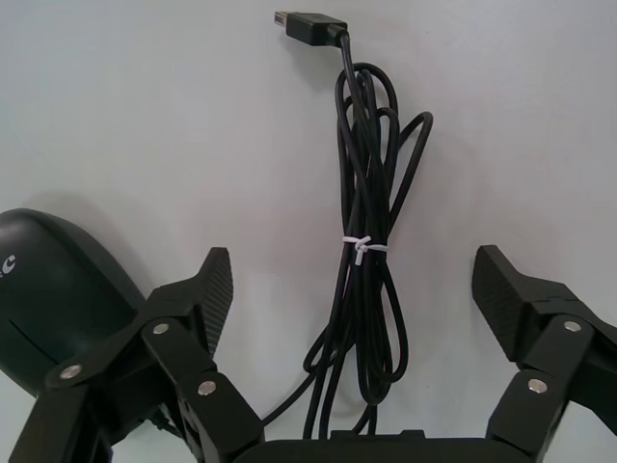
Which of the black mouse near (29, 289) and the USB plug near (308, 28) is at the front, depth-wise?
Answer:
The USB plug.
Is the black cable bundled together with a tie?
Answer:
Yes, it is.
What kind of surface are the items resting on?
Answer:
They are resting on a plain, smooth, whitish surface.
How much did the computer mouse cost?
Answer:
Can't tell from the photo.
